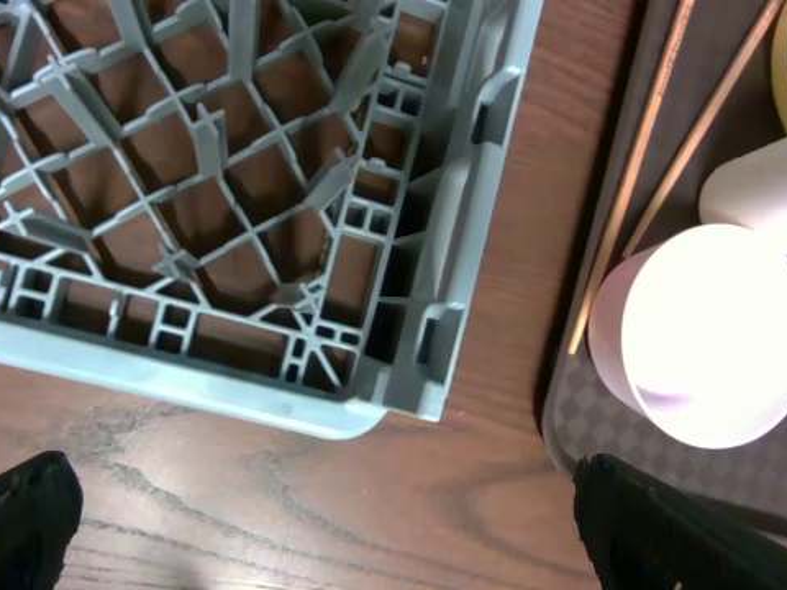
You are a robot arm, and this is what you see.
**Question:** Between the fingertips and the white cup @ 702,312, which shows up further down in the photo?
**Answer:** the fingertips

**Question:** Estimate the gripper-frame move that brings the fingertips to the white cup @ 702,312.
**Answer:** right by 9.0 inches, then down by 3.0 inches, then forward by 8.3 inches

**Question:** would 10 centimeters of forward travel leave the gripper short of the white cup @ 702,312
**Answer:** yes

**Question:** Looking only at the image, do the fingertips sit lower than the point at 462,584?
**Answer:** no

